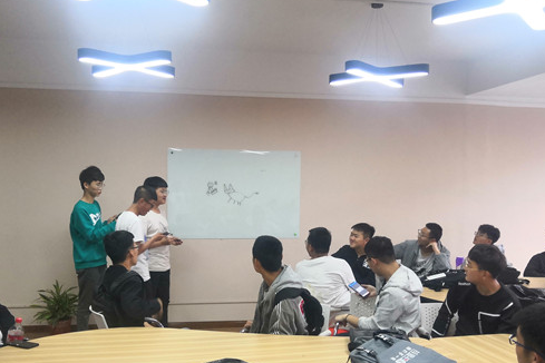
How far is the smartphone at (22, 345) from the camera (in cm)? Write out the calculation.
Edges: (8, 342), (38, 346)
Real size parallel to the image plane: about 15.4 cm
Size in pixels = sqrt((38 - 8)^2 + (346 - 342)^2) = 30 px
Focal length: about 560 px
Distance = focal length * real size / size in pixels = 560 * 15.4 / 30 = 287.5 cm
